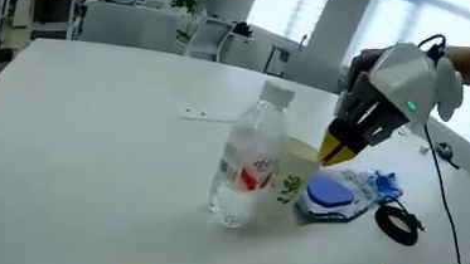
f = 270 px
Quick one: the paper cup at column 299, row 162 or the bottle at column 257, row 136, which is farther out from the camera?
the paper cup
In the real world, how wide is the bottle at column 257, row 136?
6.0 centimetres
